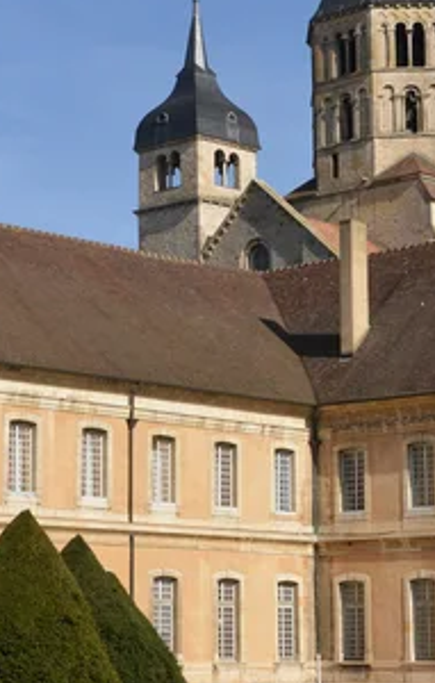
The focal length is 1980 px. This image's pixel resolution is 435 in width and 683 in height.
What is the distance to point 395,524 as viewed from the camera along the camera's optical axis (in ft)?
130

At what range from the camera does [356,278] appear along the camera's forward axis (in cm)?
4151

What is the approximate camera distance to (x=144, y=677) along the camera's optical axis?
19348 mm

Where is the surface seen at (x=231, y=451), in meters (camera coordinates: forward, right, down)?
(39.69, 0.27, 2.20)

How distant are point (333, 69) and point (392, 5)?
3.46 meters

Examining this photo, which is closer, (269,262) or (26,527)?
(26,527)

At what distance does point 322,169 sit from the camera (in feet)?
244

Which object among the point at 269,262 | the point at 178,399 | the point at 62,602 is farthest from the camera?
the point at 269,262

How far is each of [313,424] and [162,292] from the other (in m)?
4.24

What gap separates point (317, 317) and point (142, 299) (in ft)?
14.8

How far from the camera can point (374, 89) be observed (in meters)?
72.3

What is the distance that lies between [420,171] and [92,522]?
35.3 m

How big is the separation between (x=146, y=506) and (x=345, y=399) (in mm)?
5049

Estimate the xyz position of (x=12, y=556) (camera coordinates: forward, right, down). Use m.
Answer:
(17.62, -1.82, 1.90)

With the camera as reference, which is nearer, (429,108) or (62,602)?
(62,602)

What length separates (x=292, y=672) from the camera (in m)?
40.1

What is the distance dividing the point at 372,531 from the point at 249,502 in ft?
8.32

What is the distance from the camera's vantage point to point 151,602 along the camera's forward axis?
37719 mm

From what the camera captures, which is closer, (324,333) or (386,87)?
(324,333)

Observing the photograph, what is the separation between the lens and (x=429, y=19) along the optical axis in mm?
72558

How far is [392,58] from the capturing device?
238 feet

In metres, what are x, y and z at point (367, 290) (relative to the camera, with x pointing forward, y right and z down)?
(43.28, 3.28, -1.12)

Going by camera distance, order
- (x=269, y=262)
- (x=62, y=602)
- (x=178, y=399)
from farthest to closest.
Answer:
1. (x=269, y=262)
2. (x=178, y=399)
3. (x=62, y=602)
